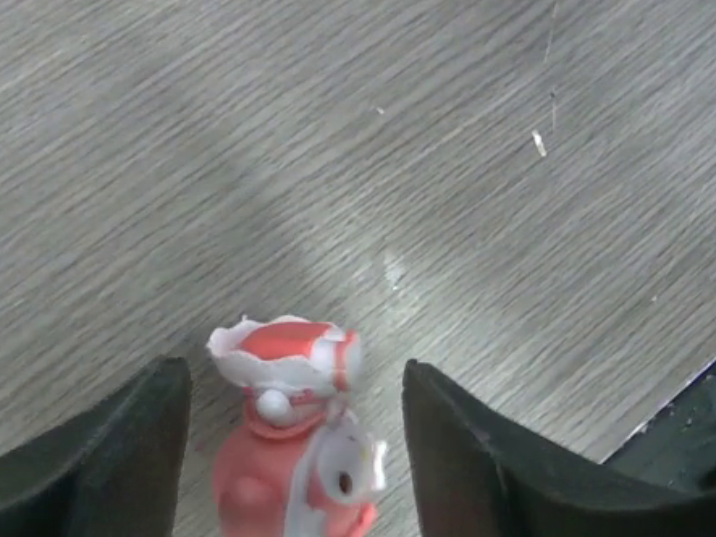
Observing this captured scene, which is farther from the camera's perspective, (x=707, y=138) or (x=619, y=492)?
(x=707, y=138)

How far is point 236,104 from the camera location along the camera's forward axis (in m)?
0.187

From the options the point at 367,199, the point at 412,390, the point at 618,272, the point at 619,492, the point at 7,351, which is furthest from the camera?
the point at 618,272

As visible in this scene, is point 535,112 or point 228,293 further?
point 535,112

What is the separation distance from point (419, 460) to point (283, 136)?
105mm

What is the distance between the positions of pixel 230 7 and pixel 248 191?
2.18 inches

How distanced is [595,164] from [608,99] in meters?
0.023

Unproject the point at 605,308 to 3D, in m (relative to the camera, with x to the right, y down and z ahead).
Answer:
(0.081, 0.013, 0.213)

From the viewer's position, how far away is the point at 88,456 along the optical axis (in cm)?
8.3

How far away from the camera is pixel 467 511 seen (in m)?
0.093

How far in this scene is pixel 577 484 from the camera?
0.076m

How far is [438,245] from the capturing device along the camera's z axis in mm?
200

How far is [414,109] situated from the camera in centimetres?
20.2

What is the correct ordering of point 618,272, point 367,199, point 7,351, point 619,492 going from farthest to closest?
point 618,272
point 367,199
point 7,351
point 619,492

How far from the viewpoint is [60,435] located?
0.297 ft

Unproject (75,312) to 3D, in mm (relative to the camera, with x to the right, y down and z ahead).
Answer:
(-79, 12, 170)

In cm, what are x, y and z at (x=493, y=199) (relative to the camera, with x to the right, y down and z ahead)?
(4.3, -2.2, 20.6)

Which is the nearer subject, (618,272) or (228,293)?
(228,293)

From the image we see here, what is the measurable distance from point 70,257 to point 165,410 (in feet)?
0.243

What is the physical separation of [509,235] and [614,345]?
0.051 m

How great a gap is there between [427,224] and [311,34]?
67 mm

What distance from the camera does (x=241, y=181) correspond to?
7.30 inches

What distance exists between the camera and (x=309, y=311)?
187mm
